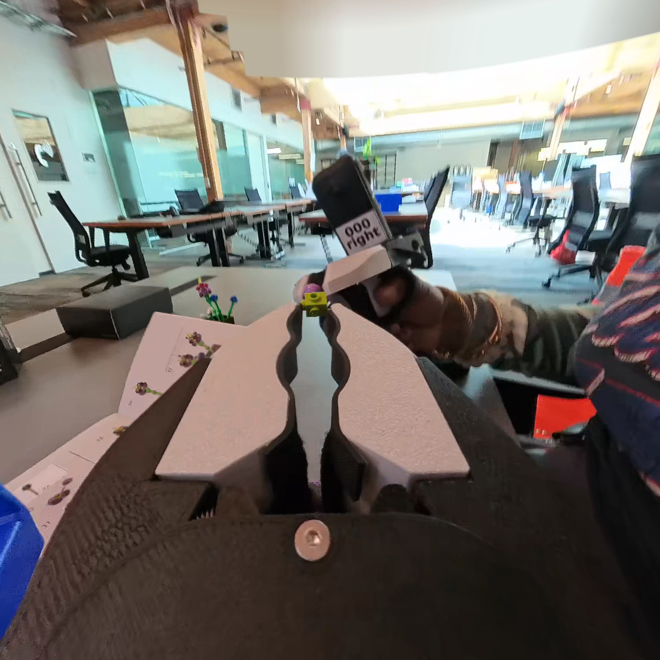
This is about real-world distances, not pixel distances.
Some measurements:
Pixel x=483, y=260 and pixel x=644, y=69 are 4117 mm apart.
The distance between the camera and pixel x=644, y=69 comes out to 4716 mm.
Relative to the camera, pixel x=483, y=260 sits at a depth of 3875 mm.
The direct distance between pixel x=659, y=327 and pixel x=649, y=343 works out to 10 mm.
In this image, the depth of pixel x=329, y=391 is roughly 308 mm.
Of pixel x=87, y=338 and pixel x=659, y=327, the more remote from the camera is pixel x=87, y=338.
Pixel x=649, y=343 is at a depth of 187 mm.
From the viewpoint of this photo, pixel x=607, y=442 is 220 mm away.
